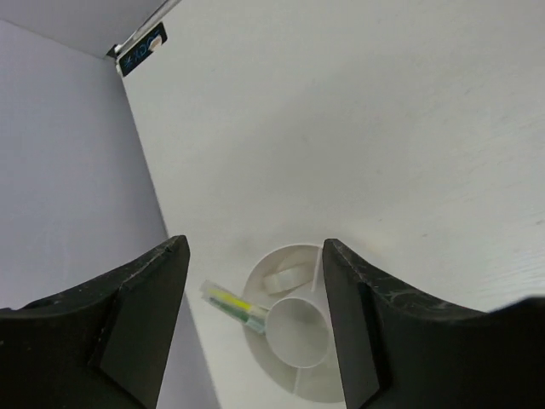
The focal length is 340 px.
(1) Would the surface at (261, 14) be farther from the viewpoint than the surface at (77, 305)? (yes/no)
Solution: yes
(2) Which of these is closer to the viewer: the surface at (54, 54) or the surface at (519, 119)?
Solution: the surface at (519, 119)
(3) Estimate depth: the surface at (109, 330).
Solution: 7.9 cm
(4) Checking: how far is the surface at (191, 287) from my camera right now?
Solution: 49.7 cm
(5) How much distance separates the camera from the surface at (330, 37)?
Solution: 38.6 cm
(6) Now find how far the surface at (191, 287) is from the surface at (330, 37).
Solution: 38.3 cm
